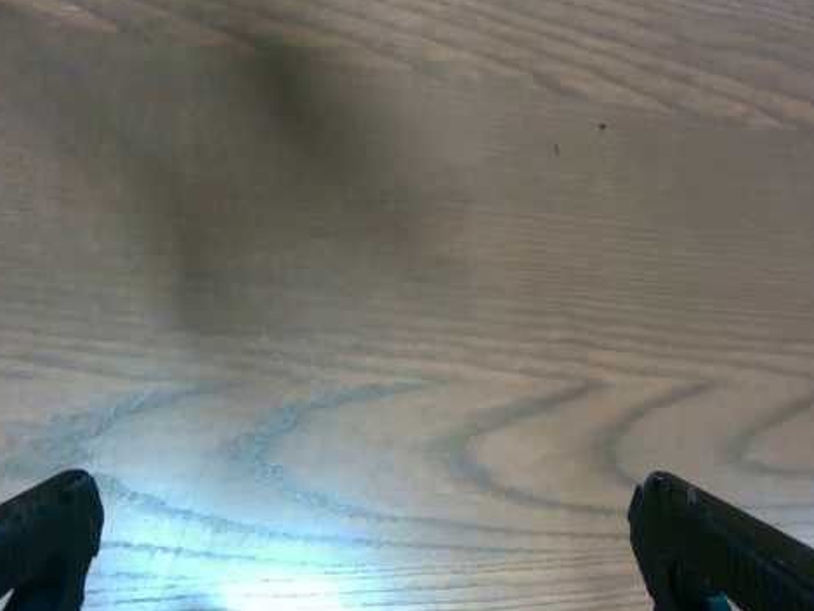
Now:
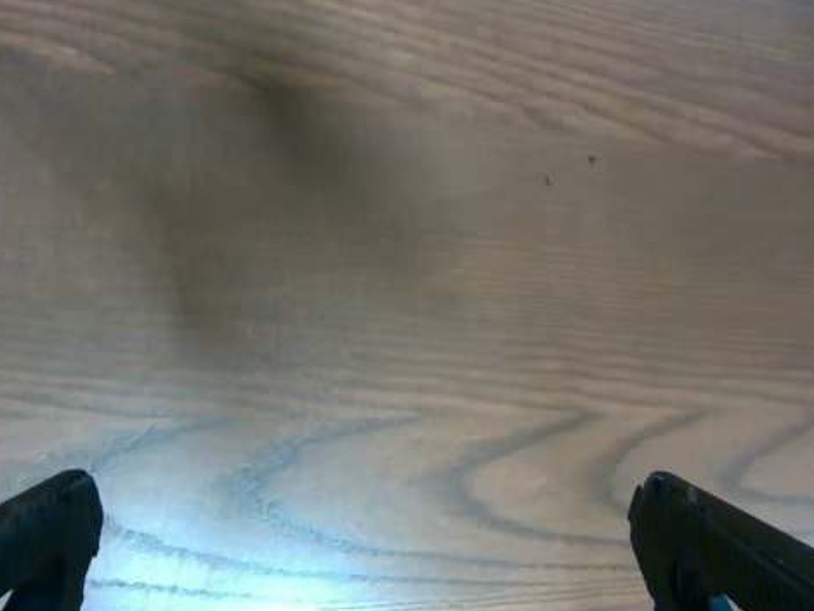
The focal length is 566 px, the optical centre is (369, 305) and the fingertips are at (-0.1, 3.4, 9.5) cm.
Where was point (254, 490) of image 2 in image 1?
[258, 454]
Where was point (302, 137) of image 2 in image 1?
[307, 100]
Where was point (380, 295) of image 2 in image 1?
[386, 261]
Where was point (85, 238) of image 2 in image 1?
[89, 199]
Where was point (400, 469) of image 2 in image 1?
[405, 436]
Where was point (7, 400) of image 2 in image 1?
[12, 360]
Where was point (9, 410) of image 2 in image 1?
[14, 371]
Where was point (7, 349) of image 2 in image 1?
[12, 310]
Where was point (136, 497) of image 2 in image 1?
[140, 459]
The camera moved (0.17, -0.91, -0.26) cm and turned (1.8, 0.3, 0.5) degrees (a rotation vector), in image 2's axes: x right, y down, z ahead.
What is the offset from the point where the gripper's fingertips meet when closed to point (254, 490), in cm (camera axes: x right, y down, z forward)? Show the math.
In image 1: (258, 454)
Lens distortion: small
Without the rotation = (258, 454) rotated by (-1.8, -0.3, -0.5) degrees = (255, 474)
Shift in y = 474 − 490 = -16 px
Pixels from centre = 474 − 305 = 169 px
Depth = (focal length × move down − pixels from centre × move ahead) ÷ shift = (566 × (-0.91) − 169 × (-0.26)) ÷ (-16) = (-515.06 − (-43.94)) ÷ (-16) = -471.12 ÷ (-16) = 29.4 cm
Right of the camera = (x − centre x) × depth ÷ focal length = (254 − 369) × 29.4 ÷ 566 = -6.0 cm
Down from the camera = (y − centre y) × depth ÷ focal length = (490 − 305) × 29.4 ÷ 566 = 9.6 cm
From the fingertips = (right, down, depth) − fingertips = (-6.0, 9.6, 29.4) − (-0.1, 3.4, 9.5) = (-5.9, 6.2, 19.9) cm
If I closed now, would that point be between the fingertips? no
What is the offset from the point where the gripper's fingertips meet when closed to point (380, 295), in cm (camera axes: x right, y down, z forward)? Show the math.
In image 1: (386, 261)
Lens distortion: small, but the shift is too small to rely on once the turn is undone
Depth ≈ 31.8 cm
Right of the camera = (x − centre x) × depth ÷ focal length = (380 − 369) × 31.8 ÷ 566 = 0.6 cm
Down from the camera = (y − centre y) × depth ÷ focal length = (295 − 305) × 31.8 ÷ 566 = -0.6 cm
From the fingertips = (right, down, depth) − fingertips = (0.6, -0.6, 31.8) − (-0.1, 3.4, 9.5) = (0.7, -4.0, 22.3) cm
If I closed now, would that point be between the fingertips? no
